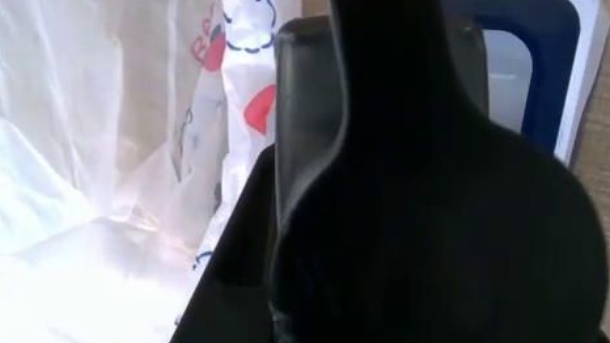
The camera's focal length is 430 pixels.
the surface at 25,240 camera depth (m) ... 0.261
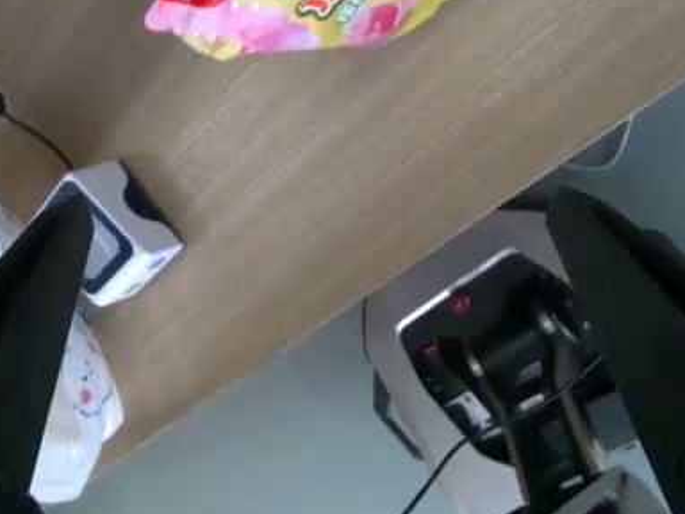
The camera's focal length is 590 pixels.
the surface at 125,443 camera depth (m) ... 0.646
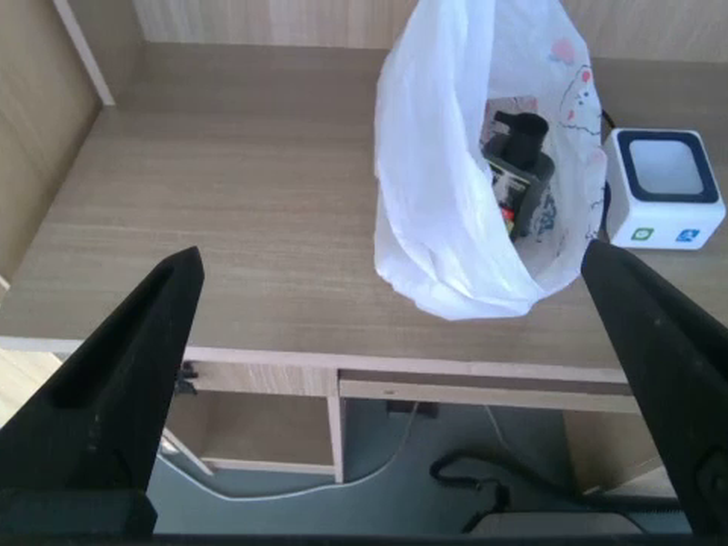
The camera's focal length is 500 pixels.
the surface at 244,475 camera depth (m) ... 0.992
